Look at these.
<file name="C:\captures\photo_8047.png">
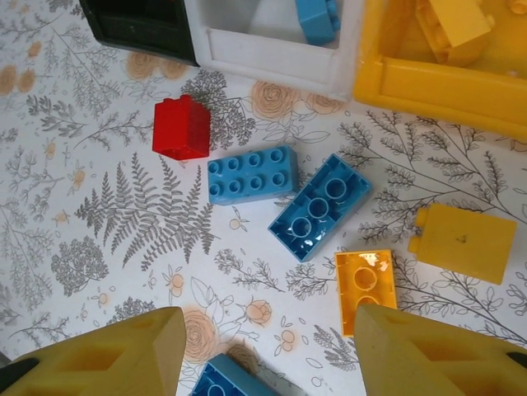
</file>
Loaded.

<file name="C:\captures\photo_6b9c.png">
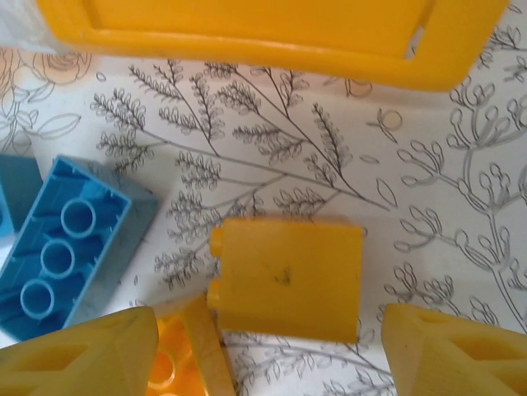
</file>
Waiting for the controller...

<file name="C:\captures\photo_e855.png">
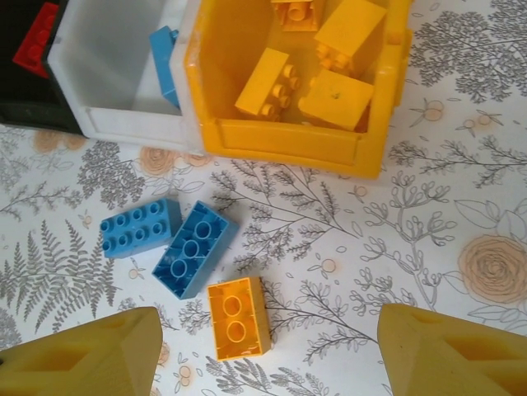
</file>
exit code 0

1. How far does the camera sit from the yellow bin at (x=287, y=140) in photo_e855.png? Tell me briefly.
It's roughly 20.1cm from the lens.
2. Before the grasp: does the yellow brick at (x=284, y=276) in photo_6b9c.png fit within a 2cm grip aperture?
No.
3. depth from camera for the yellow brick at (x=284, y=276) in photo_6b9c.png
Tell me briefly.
It's about 8.7cm away.
